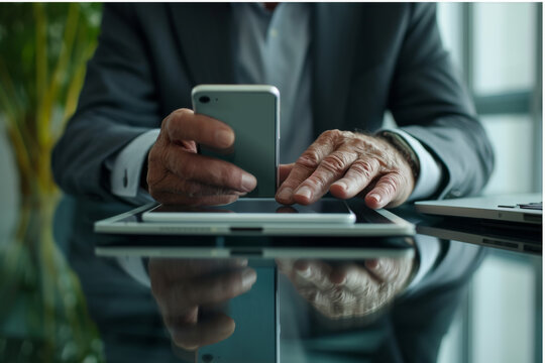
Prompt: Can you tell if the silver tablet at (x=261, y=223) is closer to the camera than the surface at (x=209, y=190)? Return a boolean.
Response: True

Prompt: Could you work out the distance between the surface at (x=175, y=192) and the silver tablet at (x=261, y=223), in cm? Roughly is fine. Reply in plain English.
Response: A string stretched from the surface at (x=175, y=192) to the silver tablet at (x=261, y=223) would measure 16cm.

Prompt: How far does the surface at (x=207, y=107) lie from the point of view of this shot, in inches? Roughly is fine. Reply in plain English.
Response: From the viewpoint of this photo, the surface at (x=207, y=107) is 20in away.

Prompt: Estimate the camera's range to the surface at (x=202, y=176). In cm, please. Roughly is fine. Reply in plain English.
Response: Relative to the camera, the surface at (x=202, y=176) sits at a depth of 54cm.

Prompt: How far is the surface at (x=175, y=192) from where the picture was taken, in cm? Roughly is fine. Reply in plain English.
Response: From the viewpoint of this photo, the surface at (x=175, y=192) is 58cm away.

